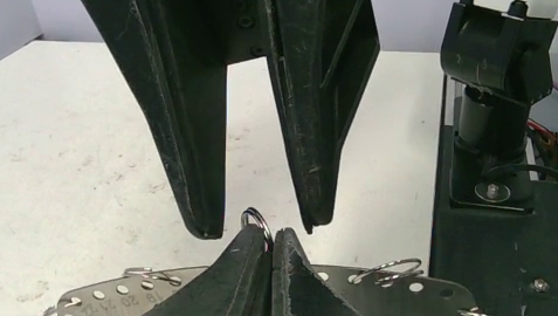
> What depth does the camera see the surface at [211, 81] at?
That's 0.181 meters.
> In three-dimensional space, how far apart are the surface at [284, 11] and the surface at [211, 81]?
roughly 0.051 meters
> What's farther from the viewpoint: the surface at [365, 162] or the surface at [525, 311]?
Probably the surface at [365, 162].
